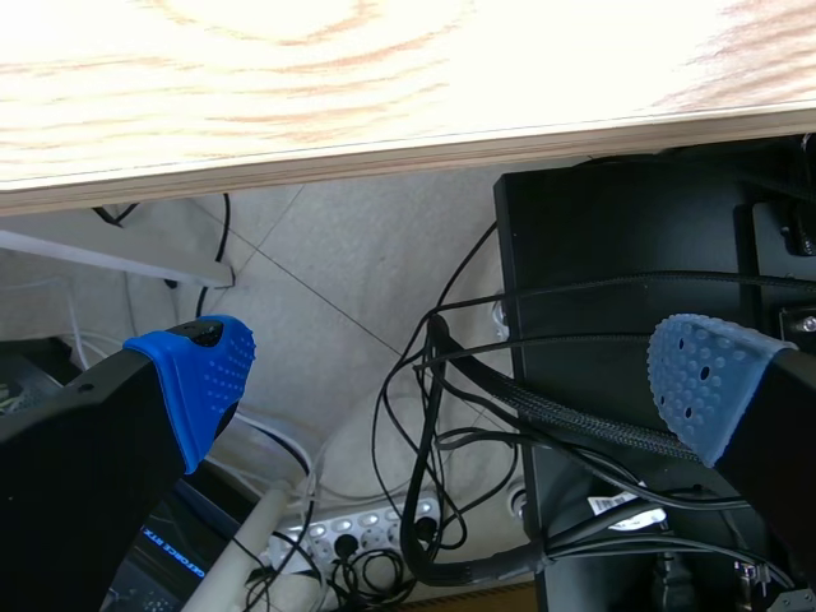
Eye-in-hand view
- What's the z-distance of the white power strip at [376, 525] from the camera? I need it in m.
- 0.774 m.
